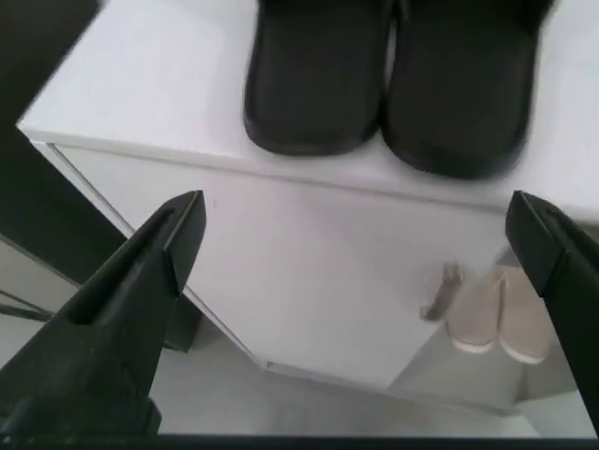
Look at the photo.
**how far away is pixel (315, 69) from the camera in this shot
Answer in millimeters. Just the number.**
249

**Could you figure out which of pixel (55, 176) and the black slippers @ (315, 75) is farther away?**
pixel (55, 176)

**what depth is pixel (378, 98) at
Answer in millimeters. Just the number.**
241

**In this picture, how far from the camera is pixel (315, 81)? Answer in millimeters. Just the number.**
246

